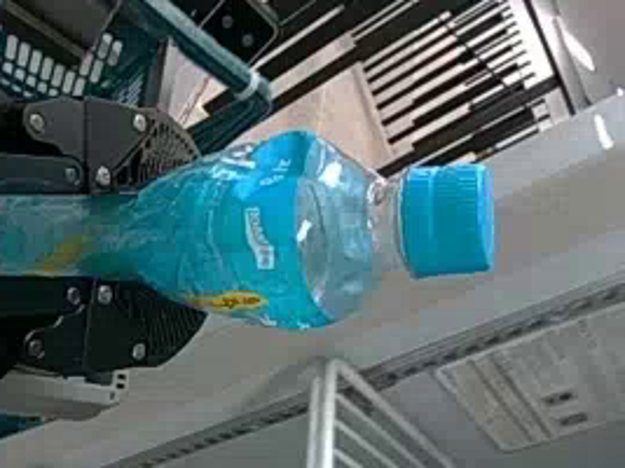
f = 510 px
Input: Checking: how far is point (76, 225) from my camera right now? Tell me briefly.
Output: From the lens, point (76, 225) is about 145 millimeters away.
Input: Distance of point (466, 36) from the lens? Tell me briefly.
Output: The depth of point (466, 36) is 3753 millimeters.
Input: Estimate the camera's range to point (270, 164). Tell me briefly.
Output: The z-distance from the camera to point (270, 164) is 120 millimeters.
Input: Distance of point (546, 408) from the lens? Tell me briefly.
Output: In this image, the depth of point (546, 408) is roughly 348 millimeters.
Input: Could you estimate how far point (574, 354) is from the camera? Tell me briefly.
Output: Point (574, 354) is at a depth of 308 millimeters.
